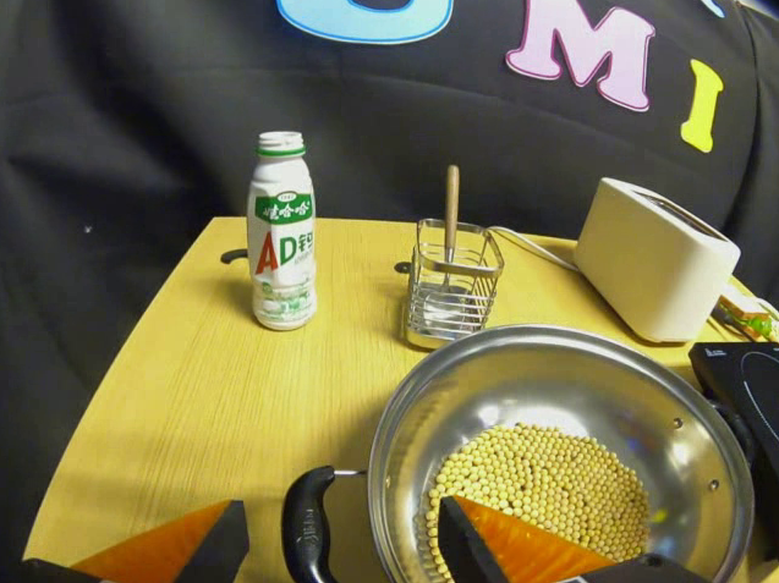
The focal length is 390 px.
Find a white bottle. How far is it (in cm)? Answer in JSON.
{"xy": [278, 188], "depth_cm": 27.8}
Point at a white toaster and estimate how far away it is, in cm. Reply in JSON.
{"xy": [653, 256], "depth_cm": 34.4}
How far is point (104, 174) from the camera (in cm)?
51.7
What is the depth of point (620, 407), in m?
0.238
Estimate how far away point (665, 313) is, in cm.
33.9
